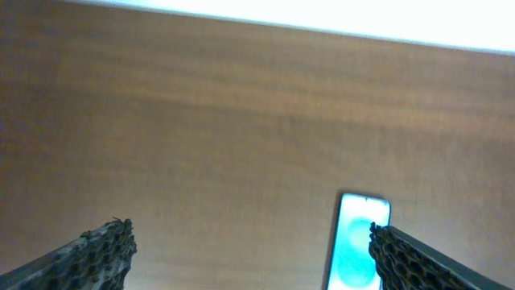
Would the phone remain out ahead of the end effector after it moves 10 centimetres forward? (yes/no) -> Yes
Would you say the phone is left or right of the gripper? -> right
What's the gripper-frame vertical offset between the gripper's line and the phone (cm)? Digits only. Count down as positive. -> 26.7
